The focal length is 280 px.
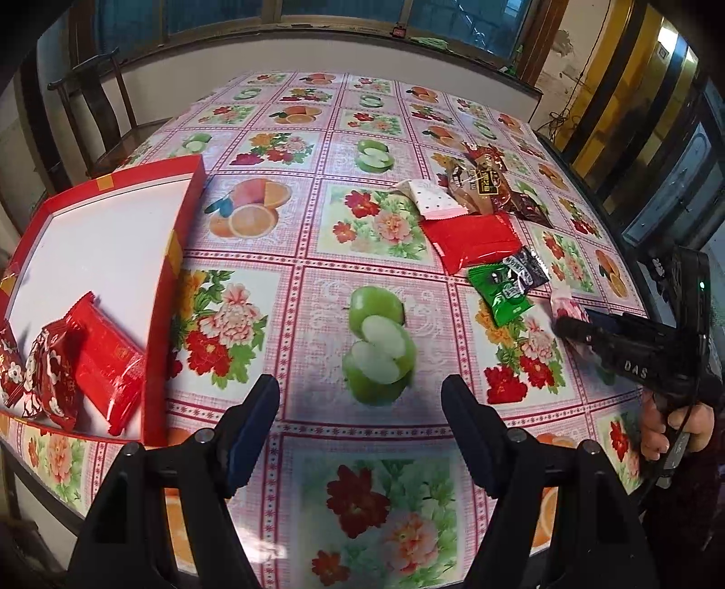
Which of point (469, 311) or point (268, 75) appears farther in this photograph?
point (268, 75)

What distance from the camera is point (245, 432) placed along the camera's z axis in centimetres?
7.8

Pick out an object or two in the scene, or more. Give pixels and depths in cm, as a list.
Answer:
- pink packet (567,308): 20.9 cm
- red box (175,254): 16.7 cm

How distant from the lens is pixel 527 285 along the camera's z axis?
8.79 inches

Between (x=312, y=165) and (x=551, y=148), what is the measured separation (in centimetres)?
67.9

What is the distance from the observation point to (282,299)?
19.1 centimetres

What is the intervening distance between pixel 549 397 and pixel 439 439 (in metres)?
0.106

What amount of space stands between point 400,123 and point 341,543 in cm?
51.6

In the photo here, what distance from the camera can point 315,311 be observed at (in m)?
0.190

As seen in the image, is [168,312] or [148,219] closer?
[168,312]

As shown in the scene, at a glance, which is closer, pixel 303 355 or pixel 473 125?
pixel 303 355

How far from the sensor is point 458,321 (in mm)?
205

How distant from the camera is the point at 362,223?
9.54 inches

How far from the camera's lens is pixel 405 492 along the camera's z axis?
132 millimetres

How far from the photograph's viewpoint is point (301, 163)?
0.925ft

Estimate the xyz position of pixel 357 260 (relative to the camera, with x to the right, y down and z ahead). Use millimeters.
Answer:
(-3, -35, 220)

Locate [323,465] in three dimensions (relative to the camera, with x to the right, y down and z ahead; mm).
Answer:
(-21, 90, 136)

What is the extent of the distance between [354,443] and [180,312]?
14.8cm
